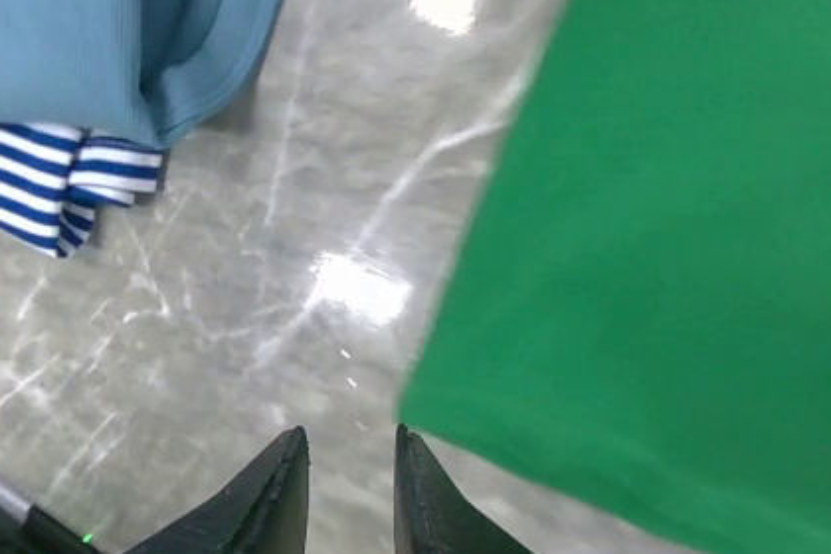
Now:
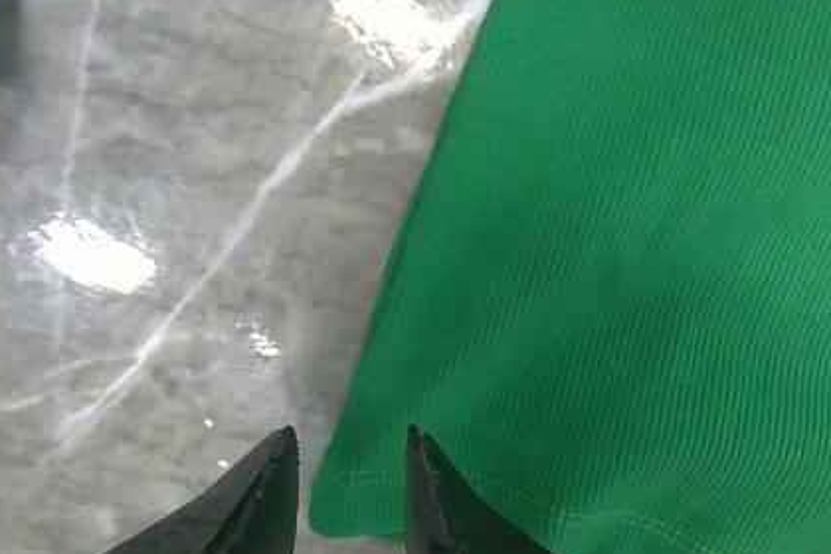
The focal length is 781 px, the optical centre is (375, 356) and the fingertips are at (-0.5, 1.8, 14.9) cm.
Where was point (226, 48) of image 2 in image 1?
[368, 111]
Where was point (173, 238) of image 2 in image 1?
[330, 230]
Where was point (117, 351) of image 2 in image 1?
[294, 302]
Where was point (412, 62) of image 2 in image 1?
[484, 116]
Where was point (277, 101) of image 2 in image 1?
[395, 144]
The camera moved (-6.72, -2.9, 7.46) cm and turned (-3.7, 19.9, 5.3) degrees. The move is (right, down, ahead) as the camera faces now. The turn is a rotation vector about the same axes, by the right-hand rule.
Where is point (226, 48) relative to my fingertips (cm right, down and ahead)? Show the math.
In image 1: (368, 111)
Lens distortion: small
Without the rotation = (368, 111) rotated by (3.7, -19.9, -5.3) degrees = (53, 49)
Parallax in x = 53 - 226 = -173 px
Pixels from centre = 53 - 375 = -322 px
Depth = (focal length × move right - pixels from centre × move ahead) / parallax = (781 × (-6.72) - (-322) × 7.46) / (-173) = (-5248.32 - (-2402.12)) / (-173) = -2846.2 / (-173) = 16.5 cm
Right of the camera = (x - centre x) × depth / focal length = (226 - 375) × 16.5 / 781 = -3.1 cm
Down from the camera = (y - centre y) × depth / focal length = (48 - 356) × 16.5 / 781 = -6.5 cm
Offset = (right, down, depth) - fingertips = (-3.1, -6.5, 16.5) - (-0.5, 1.8, 14.9) = (-2.6, -8.3, 1.6) cm
Between the fingers? no
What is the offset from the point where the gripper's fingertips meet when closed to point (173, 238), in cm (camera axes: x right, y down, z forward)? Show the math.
In image 1: (330, 230)
Lens distortion: small
Without the rotation = (330, 230) rotated by (3.7, -19.9, -5.3) degrees = (22, 182)
Parallax in x = 22 - 173 = -151 px
Pixels from centre = 22 - 375 = -353 px
Depth = (focal length × move right - pixels from centre × move ahead) / parallax = (781 × (-6.72) - (-353) × 7.46) / (-151) = (-5248.32 - (-2633.38)) / (-151) = -2614.94 / (-151) = 17.3 cm
Right of the camera = (x - centre x) × depth / focal length = (173 - 375) × 17.3 / 781 = -4.5 cm
Down from the camera = (y - centre y) × depth / focal length = (238 - 356) × 17.3 / 781 = -2.6 cm
Offset = (right, down, depth) - fingertips = (-4.5, -2.6, 17.3) - (-0.5, 1.8, 14.9) = (-4.0, -4.4, 2.4) cm
Between the fingers? no
